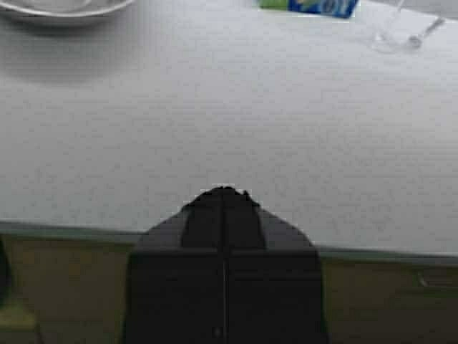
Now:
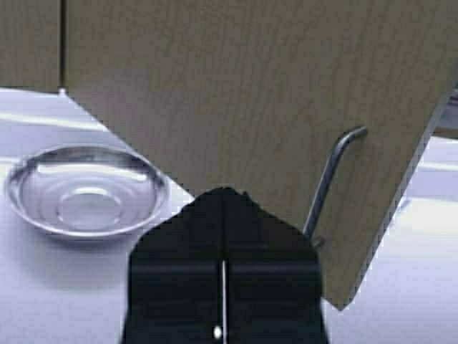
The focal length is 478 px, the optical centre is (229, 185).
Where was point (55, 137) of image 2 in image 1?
out of view
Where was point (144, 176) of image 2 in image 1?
out of view
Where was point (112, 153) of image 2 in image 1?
out of view
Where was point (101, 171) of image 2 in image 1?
out of view
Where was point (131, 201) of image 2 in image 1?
out of view
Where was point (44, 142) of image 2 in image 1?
out of view
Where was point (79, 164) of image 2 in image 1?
out of view
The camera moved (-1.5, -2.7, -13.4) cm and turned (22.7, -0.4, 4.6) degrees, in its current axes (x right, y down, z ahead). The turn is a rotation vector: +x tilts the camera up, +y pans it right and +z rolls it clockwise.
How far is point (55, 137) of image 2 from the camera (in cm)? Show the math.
In image 1: out of view, so can't triangulate
Estimated depth ≈ 90.8 cm
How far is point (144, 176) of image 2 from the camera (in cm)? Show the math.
In image 1: out of view, so can't triangulate
Estimated depth ≈ 93.1 cm
